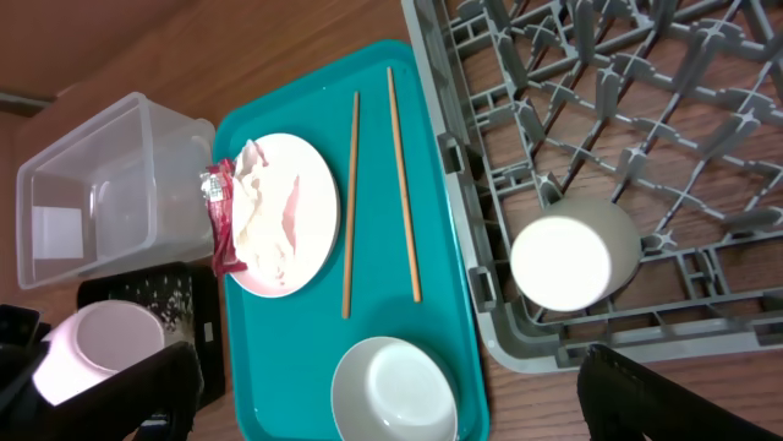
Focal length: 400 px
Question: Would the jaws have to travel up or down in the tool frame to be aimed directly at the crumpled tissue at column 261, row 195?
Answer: Move the gripper down.

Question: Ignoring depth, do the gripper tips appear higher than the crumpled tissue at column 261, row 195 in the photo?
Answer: No.

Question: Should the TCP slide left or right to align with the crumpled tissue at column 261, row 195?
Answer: Left for the crumpled tissue at column 261, row 195.

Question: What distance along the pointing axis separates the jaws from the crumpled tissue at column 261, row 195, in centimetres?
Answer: 35.0 centimetres from the fingertips.

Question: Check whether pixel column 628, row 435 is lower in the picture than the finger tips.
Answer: Yes.

